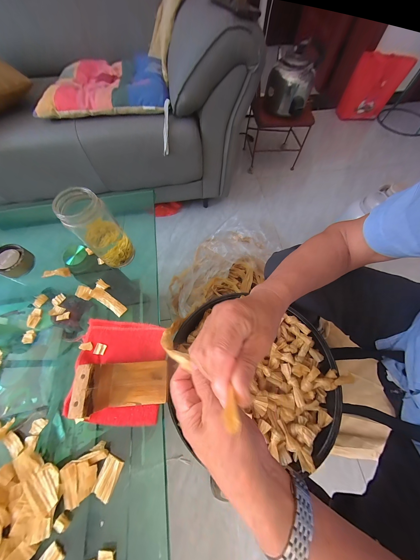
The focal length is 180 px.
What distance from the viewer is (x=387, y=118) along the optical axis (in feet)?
5.874

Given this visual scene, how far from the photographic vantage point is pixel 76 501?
0.811ft

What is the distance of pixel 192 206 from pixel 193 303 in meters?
0.576

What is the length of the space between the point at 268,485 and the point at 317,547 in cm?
5.3

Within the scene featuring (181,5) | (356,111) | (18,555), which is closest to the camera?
(18,555)

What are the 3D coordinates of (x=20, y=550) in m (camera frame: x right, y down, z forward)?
(-0.235, 0.334, 0.227)

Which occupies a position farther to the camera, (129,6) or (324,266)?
(129,6)

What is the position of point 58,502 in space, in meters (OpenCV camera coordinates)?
(-0.207, 0.305, 0.251)

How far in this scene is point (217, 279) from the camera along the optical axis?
2.470ft

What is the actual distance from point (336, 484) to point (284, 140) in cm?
188.1

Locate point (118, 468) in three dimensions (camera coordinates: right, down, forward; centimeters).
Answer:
(-13.2, 27.1, 26.5)

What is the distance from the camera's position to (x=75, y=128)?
1.884ft

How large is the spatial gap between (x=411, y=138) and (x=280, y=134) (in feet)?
4.054

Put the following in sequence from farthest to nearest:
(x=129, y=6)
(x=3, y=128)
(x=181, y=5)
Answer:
(x=129, y=6), (x=3, y=128), (x=181, y=5)

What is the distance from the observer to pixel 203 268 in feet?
2.624

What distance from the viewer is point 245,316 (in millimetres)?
178

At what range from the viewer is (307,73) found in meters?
1.031

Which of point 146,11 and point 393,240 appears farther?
point 146,11

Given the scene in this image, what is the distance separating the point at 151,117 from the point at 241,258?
561mm

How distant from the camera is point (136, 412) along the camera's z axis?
28.9 cm

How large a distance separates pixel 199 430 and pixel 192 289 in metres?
0.595

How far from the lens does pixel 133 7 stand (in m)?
0.610
